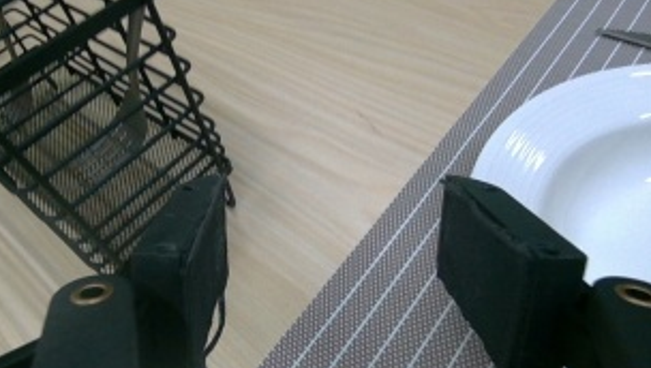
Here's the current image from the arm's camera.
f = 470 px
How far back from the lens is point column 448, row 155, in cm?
About 26.0cm.
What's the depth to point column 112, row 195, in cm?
The depth is 25.9cm.
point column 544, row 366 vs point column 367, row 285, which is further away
My answer is point column 367, row 285.
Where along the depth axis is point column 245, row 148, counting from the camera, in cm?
About 27.6cm from the camera.
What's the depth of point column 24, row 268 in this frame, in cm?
I'd estimate 23.8cm.
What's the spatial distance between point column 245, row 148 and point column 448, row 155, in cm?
Approximately 11.6cm.
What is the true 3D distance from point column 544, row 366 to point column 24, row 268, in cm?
I get 25.4cm.
